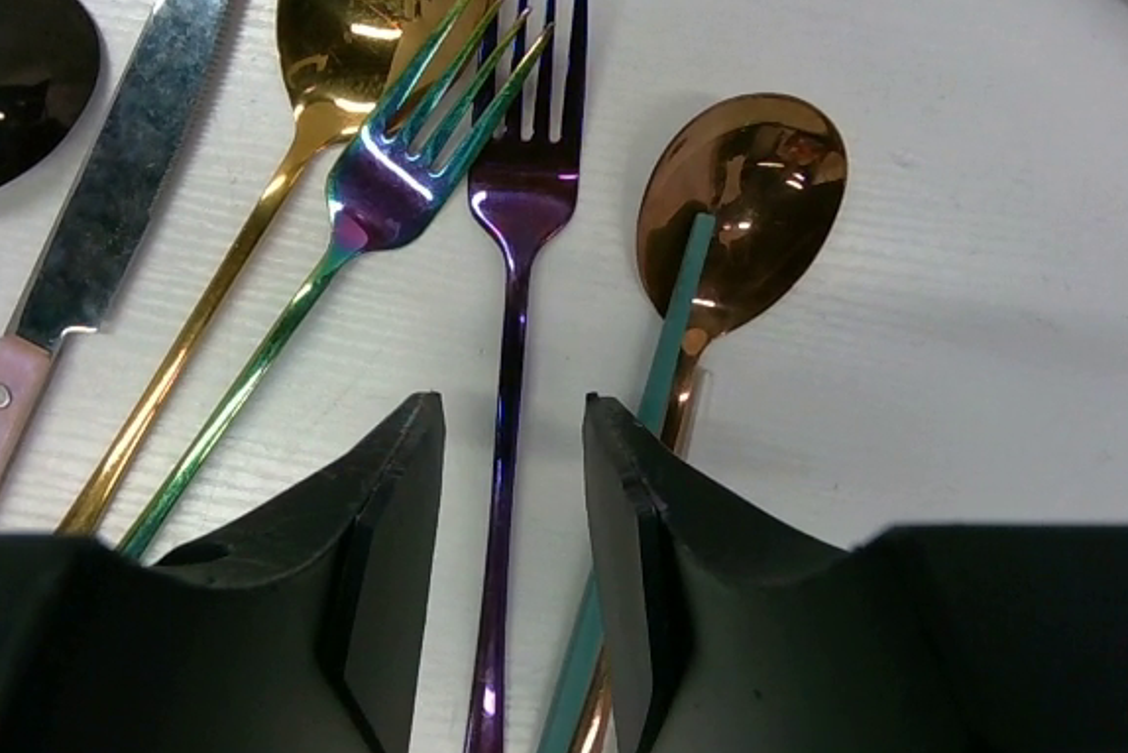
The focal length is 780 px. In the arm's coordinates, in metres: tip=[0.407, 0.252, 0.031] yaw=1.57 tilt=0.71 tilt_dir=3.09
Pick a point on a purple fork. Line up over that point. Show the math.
Purple fork: at (527, 197)
Where the gripper would land: (508, 382)
Error right in the picture ≈ 0.005 m
Error up in the picture ≈ 0.040 m
Picture right, in the arm's axes = (cos(yaw), sin(yaw)) = (cos(1.57), sin(1.57)) = (0.001, 1.000)
Picture up, in the arm's axes = (-sin(yaw), cos(yaw)) = (-1.000, 0.001)
Move = error right · picture right + error up · picture up = 0.005 · (0.001, 1.000) + 0.040 · (-1.000, 0.001) = (-0.040, 0.005) m
Target = tip + move = (0.407, 0.252) + (-0.040, 0.005) = (0.367, 0.257) m
Length of the move = √((-0.040)² + 0.005²) = 0.040 m
Already lined up (within 0.02 m)? 0.040 ≥ 0.02, so no
